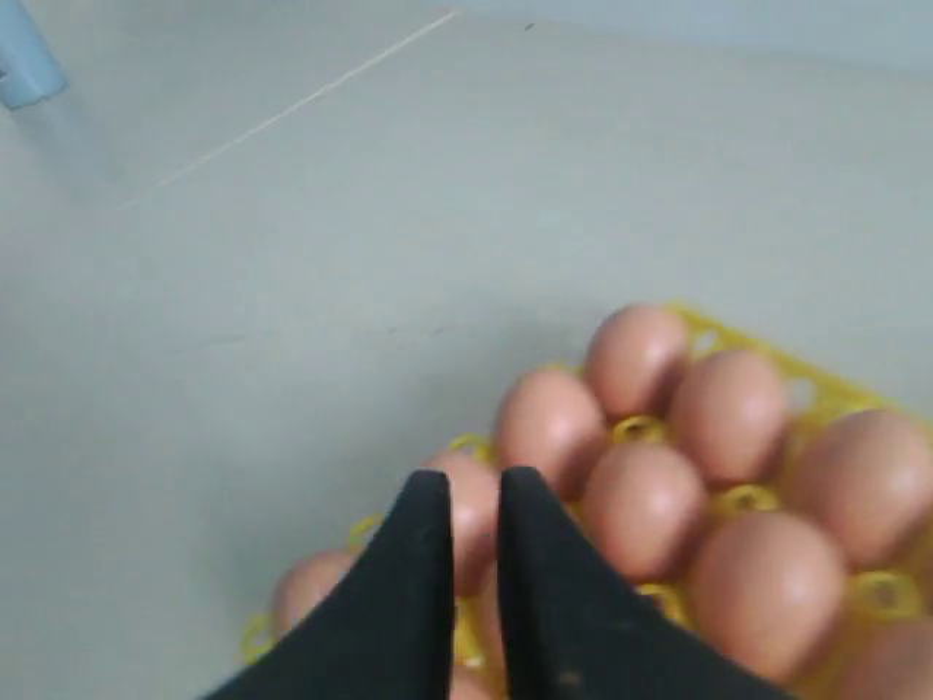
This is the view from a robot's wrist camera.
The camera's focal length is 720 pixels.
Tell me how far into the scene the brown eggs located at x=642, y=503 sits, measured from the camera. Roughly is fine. 0.23 meters
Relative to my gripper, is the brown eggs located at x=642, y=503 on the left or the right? right
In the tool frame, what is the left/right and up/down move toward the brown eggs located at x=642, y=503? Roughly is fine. 0.06 meters right / 0.06 meters down
